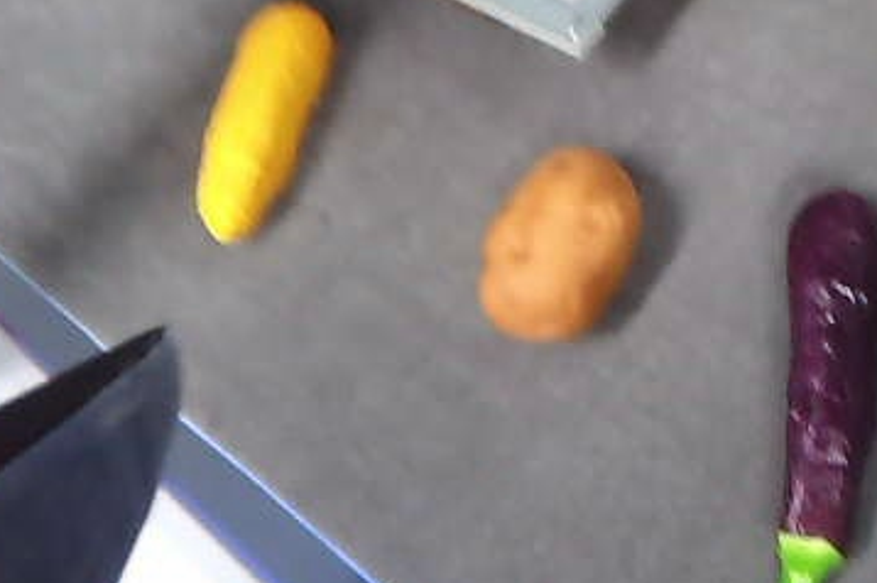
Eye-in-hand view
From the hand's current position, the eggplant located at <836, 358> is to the right.
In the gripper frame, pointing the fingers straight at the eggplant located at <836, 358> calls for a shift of 10 cm right and 17 cm down.
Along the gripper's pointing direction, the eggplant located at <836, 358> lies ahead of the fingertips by 26 cm.
